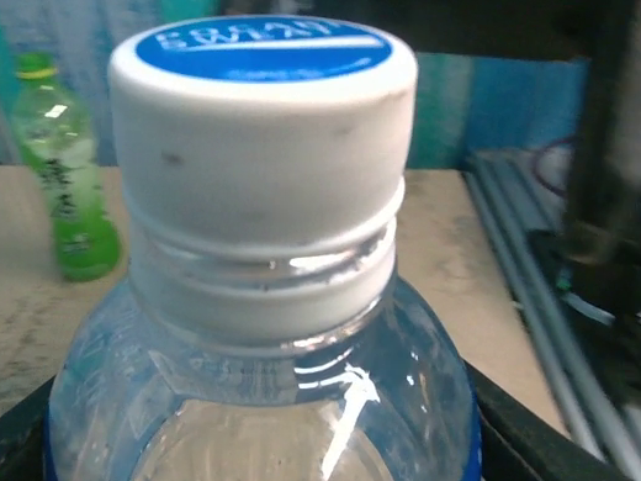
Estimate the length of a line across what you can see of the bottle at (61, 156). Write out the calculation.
True span ≈ 21.8 cm
Endpoints: (29, 53), (99, 276)
Apparent span = √((99 − 29)² + (276 − 53)²) = 234 px
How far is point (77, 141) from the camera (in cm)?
41.7
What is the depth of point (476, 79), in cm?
62.4
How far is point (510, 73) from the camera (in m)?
0.61
